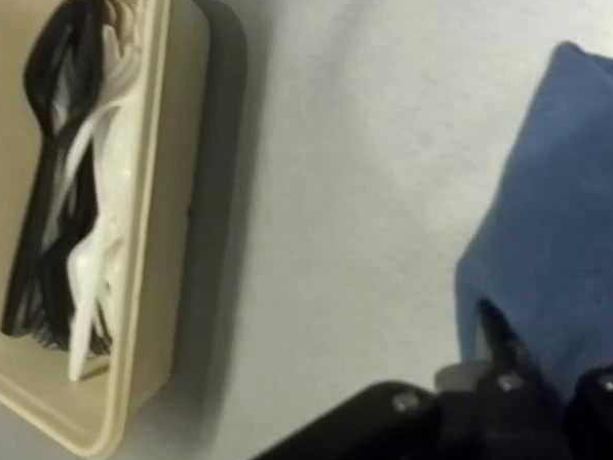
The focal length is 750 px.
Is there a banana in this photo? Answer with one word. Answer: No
From this vantage point, how far off is the spot at 607,211? Use meters. Answer: 0.153
Please report the distance between the lens and the spot at 485,38. Use meters. Answer: 0.257
How far from the spot at 607,211 is the spot at 103,114? Use meters. Answer: 0.286
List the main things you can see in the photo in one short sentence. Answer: There is a beige bin of black and white plastic cutlery, a blue cloth, a pale surface and part of a black gripper.
Which is the more distant of the spot at 379,186 and the spot at 83,331? Answer: spot at 83,331
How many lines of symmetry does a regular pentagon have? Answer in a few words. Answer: Five lines of symmetry
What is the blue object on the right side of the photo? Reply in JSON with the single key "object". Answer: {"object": "cloth"}
